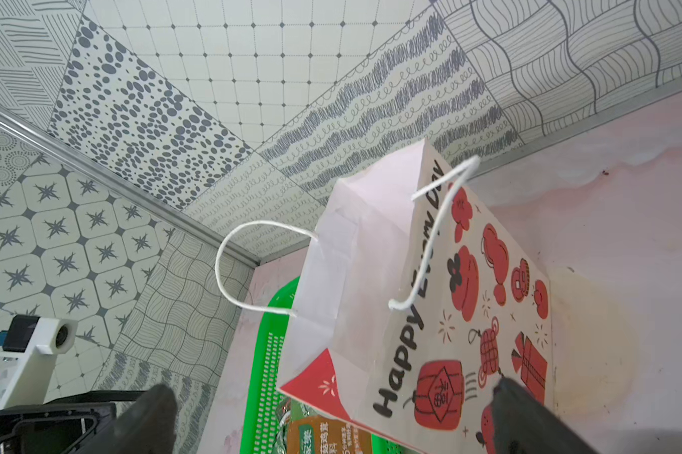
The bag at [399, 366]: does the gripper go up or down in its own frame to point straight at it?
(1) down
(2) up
(1) down
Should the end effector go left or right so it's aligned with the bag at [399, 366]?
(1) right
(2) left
(1) right
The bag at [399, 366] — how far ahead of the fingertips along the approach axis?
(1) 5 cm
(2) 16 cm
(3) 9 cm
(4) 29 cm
(3) 9 cm
